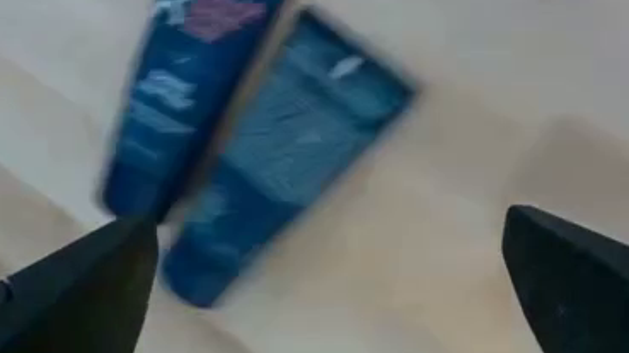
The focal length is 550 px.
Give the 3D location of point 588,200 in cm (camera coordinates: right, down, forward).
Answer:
(8.0, 0.7, 16.4)

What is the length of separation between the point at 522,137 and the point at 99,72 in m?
0.155

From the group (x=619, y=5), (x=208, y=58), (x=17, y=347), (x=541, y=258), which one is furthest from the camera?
(x=208, y=58)

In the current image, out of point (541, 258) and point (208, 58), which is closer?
point (541, 258)

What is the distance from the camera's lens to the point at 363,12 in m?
0.172

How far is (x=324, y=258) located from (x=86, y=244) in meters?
0.118

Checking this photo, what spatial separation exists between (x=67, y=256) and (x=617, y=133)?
5.72 inches

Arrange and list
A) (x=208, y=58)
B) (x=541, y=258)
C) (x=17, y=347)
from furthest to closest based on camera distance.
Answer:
1. (x=208, y=58)
2. (x=541, y=258)
3. (x=17, y=347)

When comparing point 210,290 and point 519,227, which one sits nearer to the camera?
point 519,227

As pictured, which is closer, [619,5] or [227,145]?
[619,5]

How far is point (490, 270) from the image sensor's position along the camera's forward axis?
0.588ft

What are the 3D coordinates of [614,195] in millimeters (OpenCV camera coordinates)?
(86, 5, 162)

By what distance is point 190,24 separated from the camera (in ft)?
0.586

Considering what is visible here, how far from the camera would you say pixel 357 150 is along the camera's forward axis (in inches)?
7.05

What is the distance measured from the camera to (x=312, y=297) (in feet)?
0.667

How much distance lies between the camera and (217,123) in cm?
19.3

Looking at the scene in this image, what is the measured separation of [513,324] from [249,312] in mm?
94

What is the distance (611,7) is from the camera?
15.0 cm

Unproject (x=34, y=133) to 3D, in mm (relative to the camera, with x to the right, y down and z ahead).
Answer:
(-119, -18, 230)

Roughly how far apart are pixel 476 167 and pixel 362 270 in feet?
0.174

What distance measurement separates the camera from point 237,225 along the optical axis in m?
0.190

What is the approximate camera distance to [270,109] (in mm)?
182
